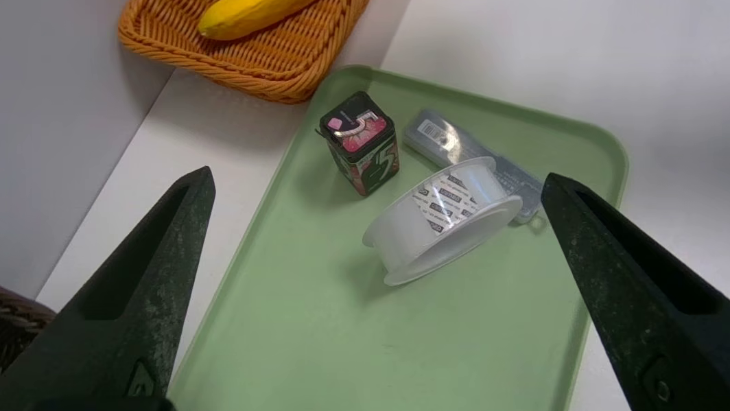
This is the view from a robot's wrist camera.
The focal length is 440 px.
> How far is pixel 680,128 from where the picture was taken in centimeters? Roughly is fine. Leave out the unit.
36
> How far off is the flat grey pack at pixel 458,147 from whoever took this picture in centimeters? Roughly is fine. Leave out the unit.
37
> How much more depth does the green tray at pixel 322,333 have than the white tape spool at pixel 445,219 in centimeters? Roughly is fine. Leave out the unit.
8
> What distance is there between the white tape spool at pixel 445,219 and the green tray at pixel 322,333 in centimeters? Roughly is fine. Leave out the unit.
15
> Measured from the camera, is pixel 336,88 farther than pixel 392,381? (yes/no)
yes
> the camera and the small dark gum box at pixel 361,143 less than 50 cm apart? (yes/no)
yes
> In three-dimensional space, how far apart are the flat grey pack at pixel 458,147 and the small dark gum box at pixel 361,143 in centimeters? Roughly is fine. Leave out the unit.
10
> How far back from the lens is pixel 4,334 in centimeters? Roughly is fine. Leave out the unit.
34
